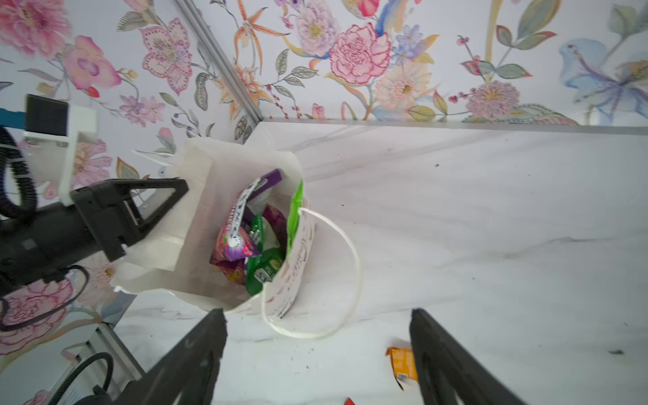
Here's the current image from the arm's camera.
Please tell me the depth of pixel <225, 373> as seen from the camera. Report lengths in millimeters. It's about 410 mm away.
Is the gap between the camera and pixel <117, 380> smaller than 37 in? yep
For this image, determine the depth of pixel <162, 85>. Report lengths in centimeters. Close to 62 cm.
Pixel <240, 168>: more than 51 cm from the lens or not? nope
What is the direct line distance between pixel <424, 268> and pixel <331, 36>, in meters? Just about 0.52 m.
